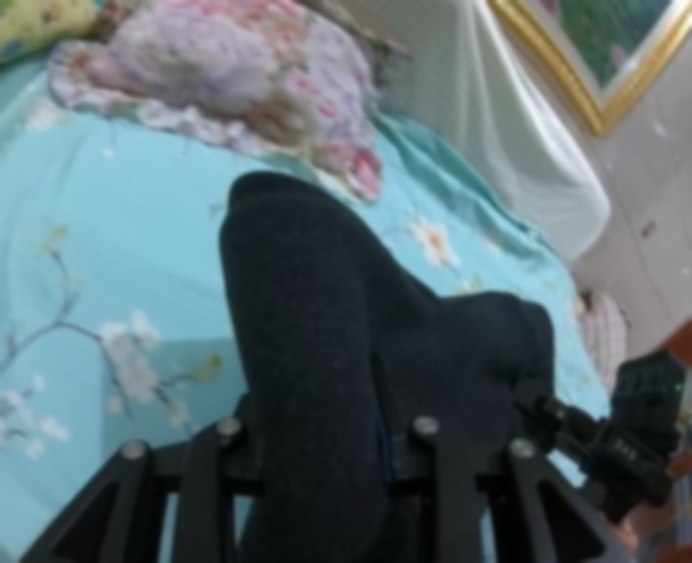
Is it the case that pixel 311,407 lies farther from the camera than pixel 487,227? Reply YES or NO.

NO.

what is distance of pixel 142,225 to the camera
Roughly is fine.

213 millimetres.

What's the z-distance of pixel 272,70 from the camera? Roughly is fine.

314 millimetres.

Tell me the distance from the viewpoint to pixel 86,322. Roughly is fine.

152 millimetres.

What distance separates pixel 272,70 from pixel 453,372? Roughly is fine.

363 millimetres.

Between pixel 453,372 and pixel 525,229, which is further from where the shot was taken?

Pixel 525,229.

